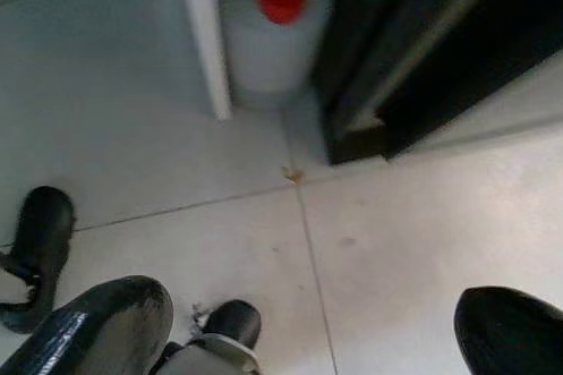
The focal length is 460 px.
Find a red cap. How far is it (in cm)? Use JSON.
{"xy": [281, 1], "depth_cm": 41.5}
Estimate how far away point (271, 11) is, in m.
0.418
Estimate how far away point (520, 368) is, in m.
0.079
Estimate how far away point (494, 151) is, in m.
0.652
